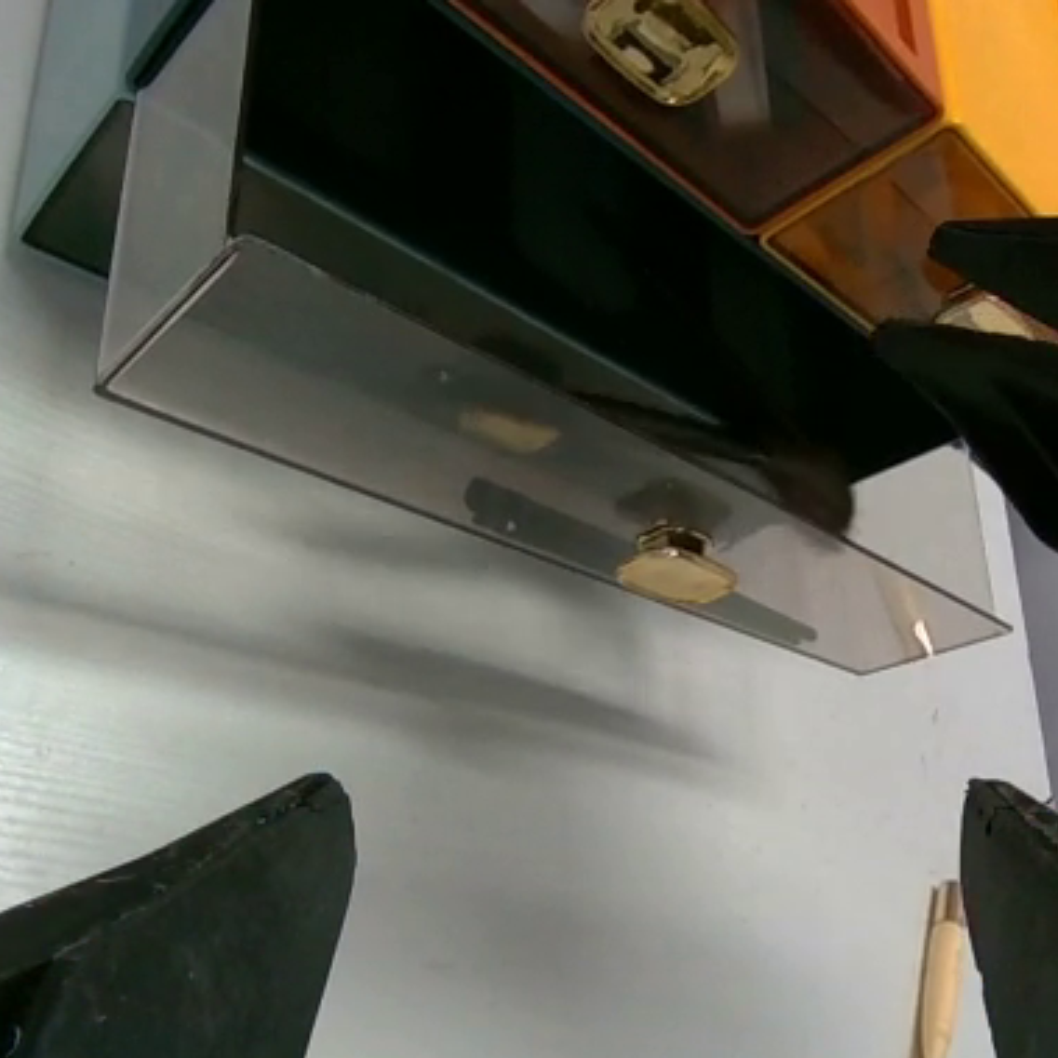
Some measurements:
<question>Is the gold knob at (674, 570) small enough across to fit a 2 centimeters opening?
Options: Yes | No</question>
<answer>No</answer>
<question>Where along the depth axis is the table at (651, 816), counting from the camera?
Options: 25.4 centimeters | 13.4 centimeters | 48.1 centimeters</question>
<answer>48.1 centimeters</answer>
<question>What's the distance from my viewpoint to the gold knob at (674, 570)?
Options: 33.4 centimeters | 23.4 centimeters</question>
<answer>33.4 centimeters</answer>
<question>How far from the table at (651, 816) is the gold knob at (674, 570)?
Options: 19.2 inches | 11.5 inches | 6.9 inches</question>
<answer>6.9 inches</answer>
